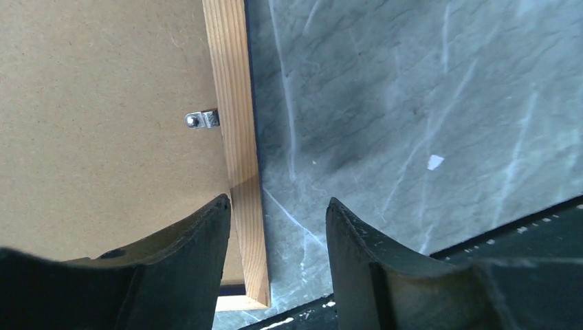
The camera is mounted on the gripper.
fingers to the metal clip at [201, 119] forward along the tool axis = 0.028 meters.
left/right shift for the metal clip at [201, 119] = 0.037 meters left.
